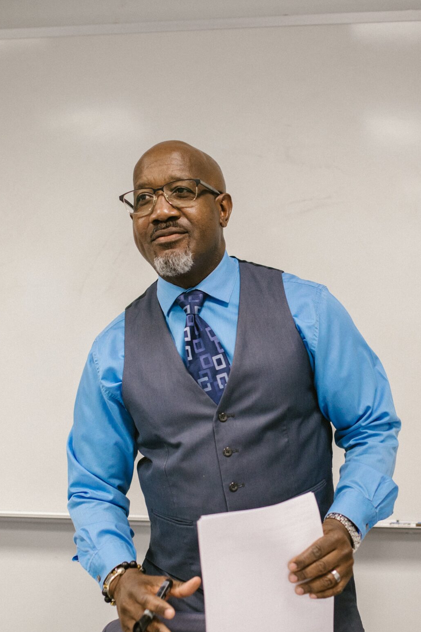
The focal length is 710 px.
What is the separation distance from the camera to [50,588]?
7.16 ft

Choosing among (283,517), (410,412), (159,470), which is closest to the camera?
(283,517)

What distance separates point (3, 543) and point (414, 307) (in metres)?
1.46

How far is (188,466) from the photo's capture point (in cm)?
141

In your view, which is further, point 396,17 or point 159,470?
point 396,17

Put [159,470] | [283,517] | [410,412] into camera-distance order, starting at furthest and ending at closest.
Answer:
[410,412], [159,470], [283,517]

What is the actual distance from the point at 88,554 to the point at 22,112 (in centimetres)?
143

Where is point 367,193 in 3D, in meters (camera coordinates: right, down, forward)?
(0.46, -0.35, 2.06)

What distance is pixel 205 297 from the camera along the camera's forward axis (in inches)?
61.2

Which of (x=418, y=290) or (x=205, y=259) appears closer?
(x=205, y=259)

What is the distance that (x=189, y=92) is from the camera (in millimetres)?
2165

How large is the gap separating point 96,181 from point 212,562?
145 cm

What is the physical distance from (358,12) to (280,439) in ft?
4.42

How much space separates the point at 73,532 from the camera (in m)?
2.23

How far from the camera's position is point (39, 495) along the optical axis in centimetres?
217

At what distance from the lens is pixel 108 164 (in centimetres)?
219

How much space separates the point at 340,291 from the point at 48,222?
916 mm

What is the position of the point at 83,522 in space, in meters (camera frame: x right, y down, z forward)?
(-0.26, 0.43, 1.44)

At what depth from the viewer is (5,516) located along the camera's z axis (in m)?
2.17

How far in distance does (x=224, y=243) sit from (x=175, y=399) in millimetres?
456

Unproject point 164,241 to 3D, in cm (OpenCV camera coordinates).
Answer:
(-10, -16, 153)

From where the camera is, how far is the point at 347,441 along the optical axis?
151cm

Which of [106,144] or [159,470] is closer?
[159,470]
